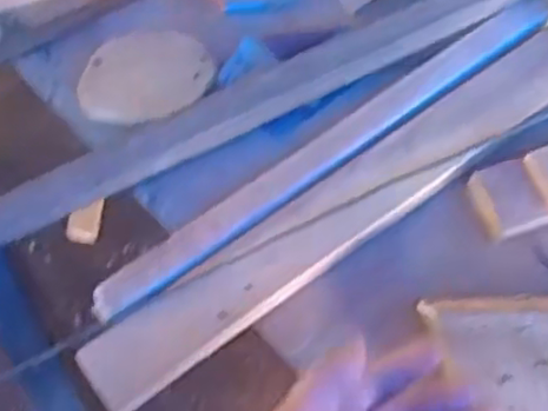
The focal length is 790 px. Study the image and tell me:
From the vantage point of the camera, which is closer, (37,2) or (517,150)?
(517,150)

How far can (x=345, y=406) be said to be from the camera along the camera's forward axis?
39.2 cm

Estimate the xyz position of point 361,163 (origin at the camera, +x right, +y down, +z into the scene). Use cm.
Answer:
(6.4, -3.1, 58.3)

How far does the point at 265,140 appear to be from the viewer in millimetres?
611

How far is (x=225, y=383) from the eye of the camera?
0.662m

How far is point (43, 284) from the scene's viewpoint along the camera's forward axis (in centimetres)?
133.9

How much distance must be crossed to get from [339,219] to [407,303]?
75 millimetres

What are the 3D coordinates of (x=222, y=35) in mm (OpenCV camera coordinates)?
(-42, -138, 640)

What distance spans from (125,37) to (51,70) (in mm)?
67

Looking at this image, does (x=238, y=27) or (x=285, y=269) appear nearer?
(x=285, y=269)

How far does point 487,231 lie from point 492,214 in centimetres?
1.2

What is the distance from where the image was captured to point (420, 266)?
0.566 meters

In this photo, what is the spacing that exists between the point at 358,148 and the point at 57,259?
2.863 ft

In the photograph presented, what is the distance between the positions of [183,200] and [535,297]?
0.863 ft

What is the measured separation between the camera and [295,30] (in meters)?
0.641

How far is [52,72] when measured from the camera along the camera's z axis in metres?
0.651

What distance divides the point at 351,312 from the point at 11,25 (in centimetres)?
37.8

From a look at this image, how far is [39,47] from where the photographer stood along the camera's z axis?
657 millimetres

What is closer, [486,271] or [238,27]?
[486,271]

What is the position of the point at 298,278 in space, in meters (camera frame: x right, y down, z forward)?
(0.017, 0.050, 0.550)

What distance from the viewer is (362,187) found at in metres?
0.573
